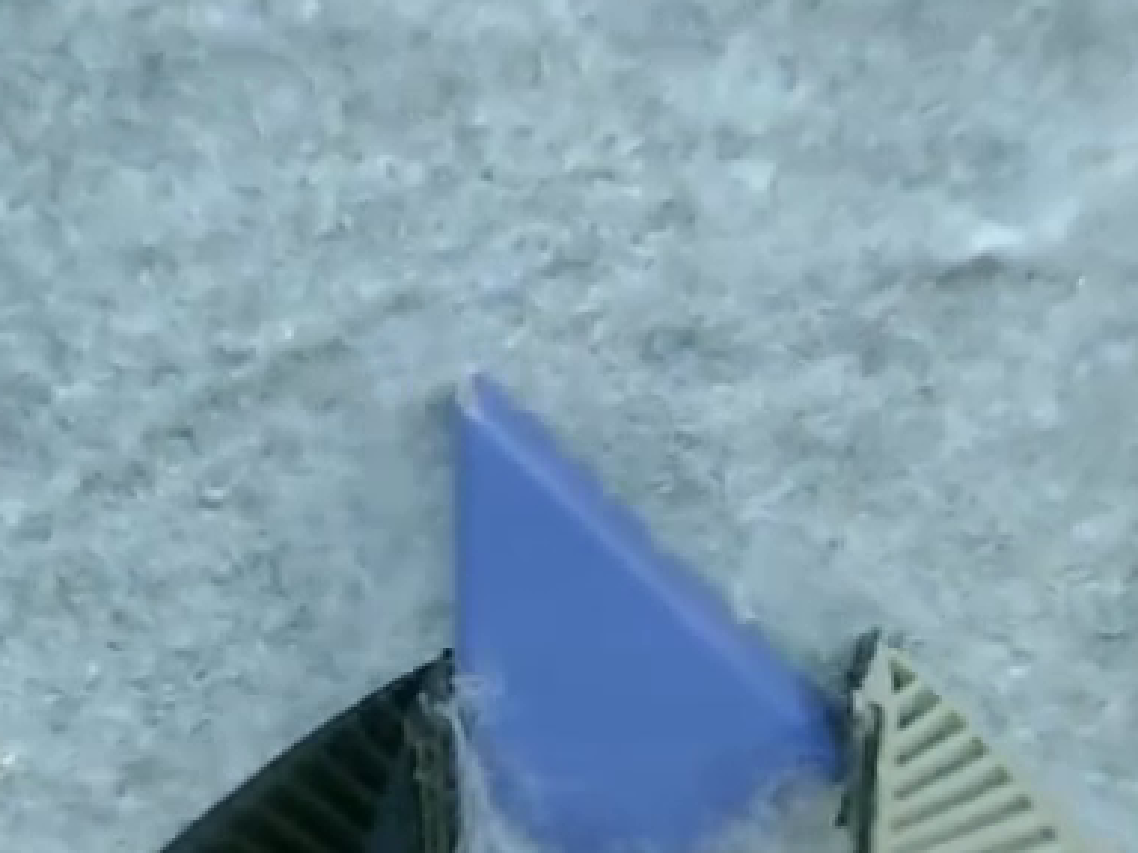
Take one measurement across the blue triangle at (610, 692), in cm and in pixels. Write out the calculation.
Physical size ≈ 3.2 cm
Endpoints: (453, 692), (821, 692)
Size in pixels = 821 - 453 = 368 px
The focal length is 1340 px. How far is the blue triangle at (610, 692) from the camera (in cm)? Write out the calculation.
Distance = focal length × physical size / size in pixels = 1340 × 3.2 / 368 = 11.7 cm
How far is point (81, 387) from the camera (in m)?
0.11
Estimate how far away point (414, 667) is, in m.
0.12
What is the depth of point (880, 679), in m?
0.12
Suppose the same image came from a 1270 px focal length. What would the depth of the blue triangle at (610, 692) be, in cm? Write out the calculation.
Distance = focal length × physical size / size in pixels = 1270 × 3.2 / 368 = 11.0 cm
